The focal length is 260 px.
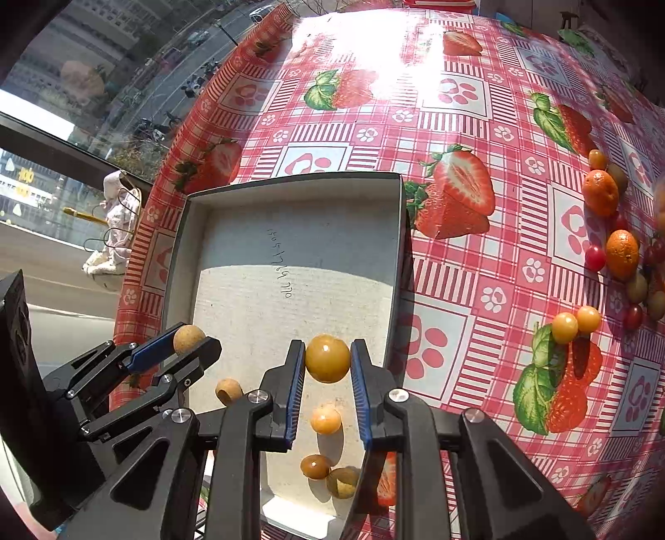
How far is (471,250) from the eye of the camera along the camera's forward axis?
0.161 m

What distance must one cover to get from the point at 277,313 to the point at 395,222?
11.6 cm

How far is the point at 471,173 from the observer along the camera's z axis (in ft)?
0.545

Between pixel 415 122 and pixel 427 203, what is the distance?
0.088 m

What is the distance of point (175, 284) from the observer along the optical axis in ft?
0.737

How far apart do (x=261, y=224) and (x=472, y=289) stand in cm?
18.2

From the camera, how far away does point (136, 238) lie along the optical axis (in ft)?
0.685

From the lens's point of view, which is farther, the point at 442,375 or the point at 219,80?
the point at 219,80

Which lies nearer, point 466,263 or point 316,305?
point 466,263

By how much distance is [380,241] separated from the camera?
0.593ft

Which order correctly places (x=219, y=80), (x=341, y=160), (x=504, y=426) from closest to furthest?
(x=504, y=426) < (x=341, y=160) < (x=219, y=80)

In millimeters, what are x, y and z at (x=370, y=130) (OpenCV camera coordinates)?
(41, -142, 204)

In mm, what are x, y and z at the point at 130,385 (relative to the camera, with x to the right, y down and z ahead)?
(-240, 125, 227)

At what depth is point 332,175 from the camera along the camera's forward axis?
168 mm

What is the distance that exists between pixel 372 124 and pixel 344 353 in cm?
20.6

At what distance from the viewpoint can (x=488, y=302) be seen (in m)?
0.151

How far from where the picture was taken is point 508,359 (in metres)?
0.139
